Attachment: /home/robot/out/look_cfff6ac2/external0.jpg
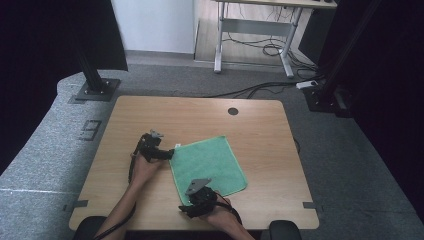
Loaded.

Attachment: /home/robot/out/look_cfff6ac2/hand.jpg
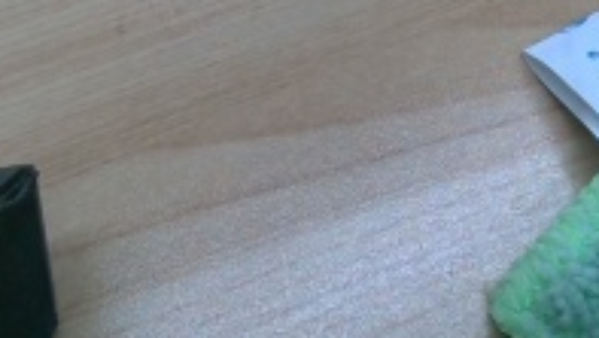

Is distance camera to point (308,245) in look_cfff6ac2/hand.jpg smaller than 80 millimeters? No
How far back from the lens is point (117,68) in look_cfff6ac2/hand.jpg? 118 millimeters
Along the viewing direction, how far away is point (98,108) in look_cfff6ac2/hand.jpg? 115 millimeters
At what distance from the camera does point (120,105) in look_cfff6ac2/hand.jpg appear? 115 millimeters
